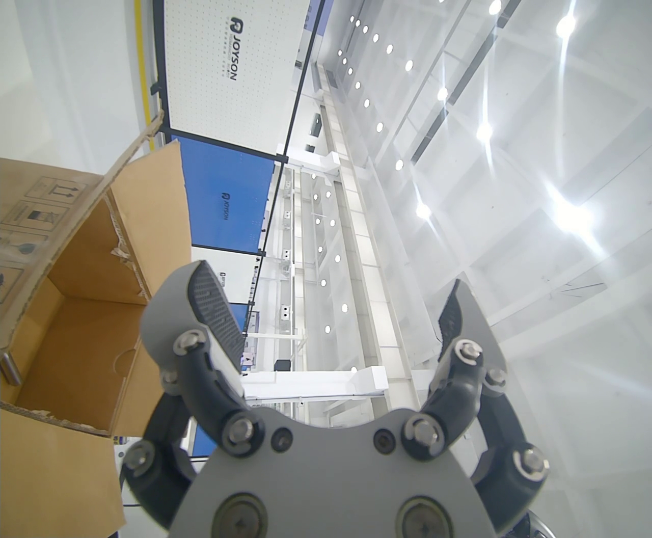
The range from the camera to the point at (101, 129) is 53.7 in.
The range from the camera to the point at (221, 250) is 125.8 in.
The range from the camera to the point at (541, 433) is 133.4 in.
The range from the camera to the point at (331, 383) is 225.9 in.
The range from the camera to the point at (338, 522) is 1.7 in.
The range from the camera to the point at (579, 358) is 122.1 in.
